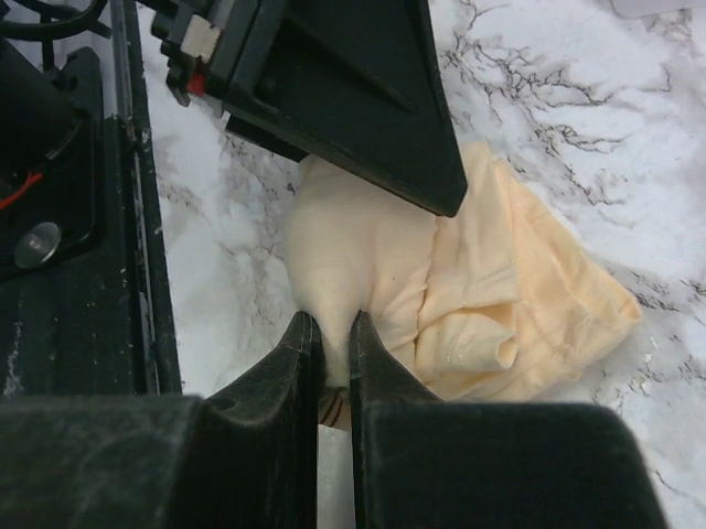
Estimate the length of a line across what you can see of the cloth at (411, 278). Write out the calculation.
Real size: about 10.5 cm
Edge pixels: (292, 289), (594, 263)
Size in pixels = sqrt((594 - 292)^2 + (289 - 263)^2) = 303 px
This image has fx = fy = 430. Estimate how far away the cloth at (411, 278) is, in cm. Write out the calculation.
Distance from the camera = focal length * real size / size in pixels = 430 * 10.5 / 303 = 14.9 cm
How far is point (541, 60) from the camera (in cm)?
21.9
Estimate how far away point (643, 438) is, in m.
0.14
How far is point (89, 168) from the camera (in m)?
0.26
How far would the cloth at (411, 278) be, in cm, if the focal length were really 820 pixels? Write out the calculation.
Distance from the camera = focal length * real size / size in pixels = 820 * 10.5 / 303 = 28.4 cm
